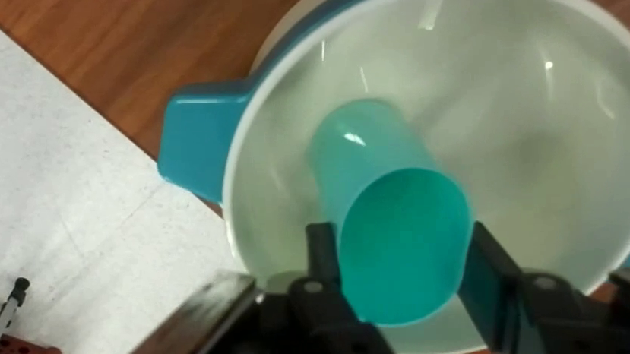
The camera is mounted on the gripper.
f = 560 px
From the camera's point of view, which is nearer: point 354,112 or point 447,219?
point 447,219
Where in the image do you see the blue cup, and how far from the camera (in mm)?
406,254, 177 mm
Point 211,339 — depth, in mm?
103 mm
Do you have the lens in sight? Yes or no?
no
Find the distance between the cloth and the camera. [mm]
not found
